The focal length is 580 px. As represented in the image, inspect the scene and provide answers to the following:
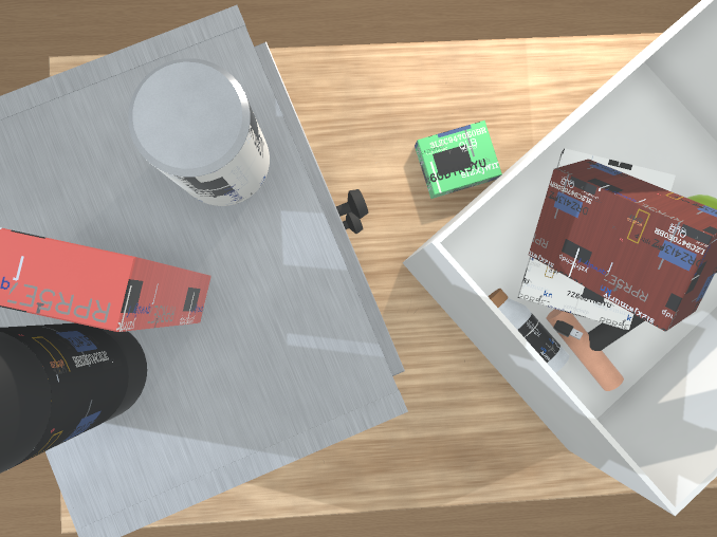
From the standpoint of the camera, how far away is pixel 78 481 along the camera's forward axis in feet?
1.44

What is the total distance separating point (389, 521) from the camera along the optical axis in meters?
1.30

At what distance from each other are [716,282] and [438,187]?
0.36 meters

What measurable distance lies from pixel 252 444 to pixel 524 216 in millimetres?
433

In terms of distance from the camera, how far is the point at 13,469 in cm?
127.5

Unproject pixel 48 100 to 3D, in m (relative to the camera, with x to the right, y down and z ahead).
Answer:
(-0.246, -0.133, 0.458)

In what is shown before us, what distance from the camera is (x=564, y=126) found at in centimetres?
48.9

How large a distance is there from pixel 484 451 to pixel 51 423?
51.5cm

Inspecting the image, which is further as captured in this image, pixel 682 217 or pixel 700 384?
pixel 700 384

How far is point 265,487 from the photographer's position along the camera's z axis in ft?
2.21

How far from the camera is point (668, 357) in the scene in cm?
68.6

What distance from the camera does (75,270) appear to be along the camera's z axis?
0.28 metres

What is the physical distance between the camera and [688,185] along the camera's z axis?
71.4 centimetres

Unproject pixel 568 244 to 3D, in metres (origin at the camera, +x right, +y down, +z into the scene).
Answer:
(0.210, -0.024, 0.576)

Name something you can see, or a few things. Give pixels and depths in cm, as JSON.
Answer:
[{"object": "can", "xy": [200, 131], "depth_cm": 35.0}, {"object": "box", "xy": [631, 241], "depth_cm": 52.3}]

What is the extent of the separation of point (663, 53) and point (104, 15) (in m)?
1.21
